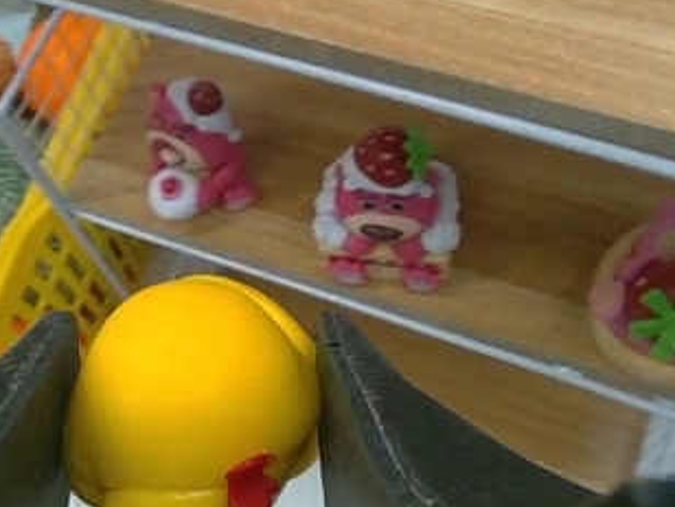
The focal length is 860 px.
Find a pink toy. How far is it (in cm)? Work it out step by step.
Location: (386, 203)
Opposite edges: (316, 199), (458, 213)
Size in pixels = sqrt((458 - 316)^2 + (213 - 199)^2) = 143 px
True size ≈ 5.2 cm
Depth = focal length * true size / size in pixels = 860 * 5.2 / 143 = 31.3 cm
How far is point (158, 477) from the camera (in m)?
0.12
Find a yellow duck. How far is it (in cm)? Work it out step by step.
Location: (196, 400)
Opposite edges: (70, 401), (313, 435)
Size in pixels = sqrt((313 - 70)^2 + (435 - 401)^2) = 245 px
True size ≈ 3.7 cm
Depth = focal length * true size / size in pixels = 860 * 3.7 / 245 = 13.0 cm
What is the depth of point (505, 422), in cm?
53.4
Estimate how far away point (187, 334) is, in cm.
13.0
